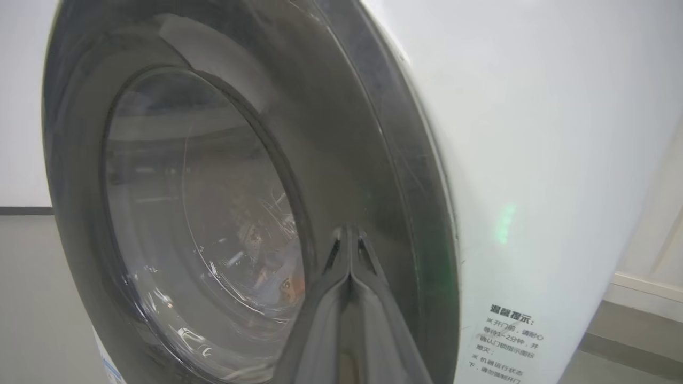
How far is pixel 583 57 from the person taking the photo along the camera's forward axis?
0.092 metres

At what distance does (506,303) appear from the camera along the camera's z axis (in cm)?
11.7

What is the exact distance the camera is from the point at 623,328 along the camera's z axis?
71.0cm

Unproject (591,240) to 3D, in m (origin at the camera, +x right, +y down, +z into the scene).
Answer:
(0.099, 0.019, 0.100)

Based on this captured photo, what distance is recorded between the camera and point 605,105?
91mm

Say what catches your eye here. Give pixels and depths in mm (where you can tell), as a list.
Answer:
- washing machine (534, 133): 102 mm
- clothes (282, 280)

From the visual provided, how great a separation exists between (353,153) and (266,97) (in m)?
0.045

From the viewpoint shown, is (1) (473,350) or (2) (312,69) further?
(1) (473,350)

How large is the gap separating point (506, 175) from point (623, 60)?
56 millimetres

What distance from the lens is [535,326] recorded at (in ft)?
0.372

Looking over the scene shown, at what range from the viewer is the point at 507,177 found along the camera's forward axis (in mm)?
109

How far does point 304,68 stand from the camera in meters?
0.101

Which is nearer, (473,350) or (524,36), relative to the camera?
(524,36)

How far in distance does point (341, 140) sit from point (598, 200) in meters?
0.102

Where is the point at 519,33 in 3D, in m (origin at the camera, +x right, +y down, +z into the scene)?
(0.070, -0.062, 0.099)

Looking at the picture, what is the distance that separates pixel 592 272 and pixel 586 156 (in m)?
0.047

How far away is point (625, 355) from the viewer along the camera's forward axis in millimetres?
628
